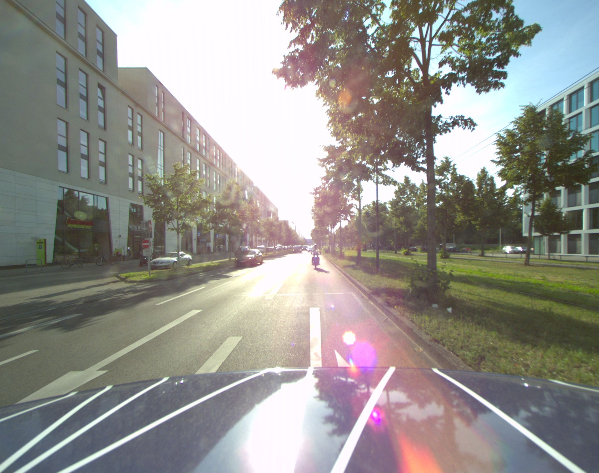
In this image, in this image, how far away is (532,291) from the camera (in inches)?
291

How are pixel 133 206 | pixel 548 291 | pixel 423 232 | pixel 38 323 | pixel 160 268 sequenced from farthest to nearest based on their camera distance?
pixel 423 232, pixel 133 206, pixel 160 268, pixel 548 291, pixel 38 323

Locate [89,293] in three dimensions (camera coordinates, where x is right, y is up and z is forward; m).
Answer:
(-8.51, -2.34, 10.22)

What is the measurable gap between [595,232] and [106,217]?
59.8 meters

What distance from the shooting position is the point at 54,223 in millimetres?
21566

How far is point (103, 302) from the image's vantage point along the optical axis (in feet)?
28.0

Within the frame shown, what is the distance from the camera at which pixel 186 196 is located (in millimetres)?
16339

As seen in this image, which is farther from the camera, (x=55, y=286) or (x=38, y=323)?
(x=55, y=286)

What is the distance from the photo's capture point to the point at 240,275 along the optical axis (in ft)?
48.5

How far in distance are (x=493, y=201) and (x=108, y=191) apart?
46.8 m

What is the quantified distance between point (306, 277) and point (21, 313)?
10004mm

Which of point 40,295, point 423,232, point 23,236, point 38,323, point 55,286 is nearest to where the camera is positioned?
point 38,323

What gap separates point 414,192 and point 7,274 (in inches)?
1605

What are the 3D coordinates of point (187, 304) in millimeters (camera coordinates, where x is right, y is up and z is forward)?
(-3462, -2122, 7625)

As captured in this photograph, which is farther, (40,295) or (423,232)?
(423,232)

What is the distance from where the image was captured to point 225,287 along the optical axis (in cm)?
1059

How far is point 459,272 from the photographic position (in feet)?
42.1

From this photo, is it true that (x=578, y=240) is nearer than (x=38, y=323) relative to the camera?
No

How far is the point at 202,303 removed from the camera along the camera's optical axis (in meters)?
7.58

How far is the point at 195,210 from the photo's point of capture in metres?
15.7

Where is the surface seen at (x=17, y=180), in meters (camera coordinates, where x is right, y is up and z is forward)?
(-20.80, 4.07, 19.21)

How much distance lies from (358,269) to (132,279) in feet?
41.2

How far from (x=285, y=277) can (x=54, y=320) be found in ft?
27.8
